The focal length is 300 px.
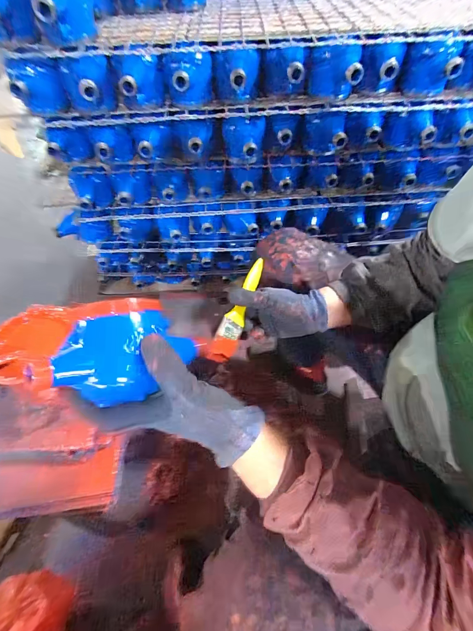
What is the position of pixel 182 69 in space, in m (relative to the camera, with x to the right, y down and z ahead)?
(-0.088, -0.399, 0.494)

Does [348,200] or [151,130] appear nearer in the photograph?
[151,130]

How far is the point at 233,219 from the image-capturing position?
737mm

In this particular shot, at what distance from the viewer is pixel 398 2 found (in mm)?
557

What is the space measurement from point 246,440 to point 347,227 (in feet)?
2.086

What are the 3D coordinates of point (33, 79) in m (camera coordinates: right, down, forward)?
(-0.325, -0.377, 0.486)

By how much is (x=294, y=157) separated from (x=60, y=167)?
0.493 meters

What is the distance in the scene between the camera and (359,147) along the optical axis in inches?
24.79

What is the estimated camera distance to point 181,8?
1.844ft

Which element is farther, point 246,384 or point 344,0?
point 246,384

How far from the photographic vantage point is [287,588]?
0.826 ft

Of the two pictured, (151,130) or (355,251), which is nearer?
(151,130)

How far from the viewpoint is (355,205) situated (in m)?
0.697

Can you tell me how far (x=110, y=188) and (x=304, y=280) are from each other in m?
0.464

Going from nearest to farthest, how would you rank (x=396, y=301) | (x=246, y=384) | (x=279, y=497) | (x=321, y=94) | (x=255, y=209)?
(x=279, y=497) < (x=396, y=301) < (x=321, y=94) < (x=255, y=209) < (x=246, y=384)

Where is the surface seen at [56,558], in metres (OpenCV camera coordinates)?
(-0.413, 0.558, 0.698)

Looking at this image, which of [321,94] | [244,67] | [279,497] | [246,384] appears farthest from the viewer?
[246,384]

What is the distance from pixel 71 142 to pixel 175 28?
0.267m

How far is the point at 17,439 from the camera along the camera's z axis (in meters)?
0.464

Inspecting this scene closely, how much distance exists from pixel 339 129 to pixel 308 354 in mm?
467

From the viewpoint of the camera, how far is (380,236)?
741 mm

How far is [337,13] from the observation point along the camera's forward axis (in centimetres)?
52.6

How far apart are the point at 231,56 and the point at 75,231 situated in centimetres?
48.7
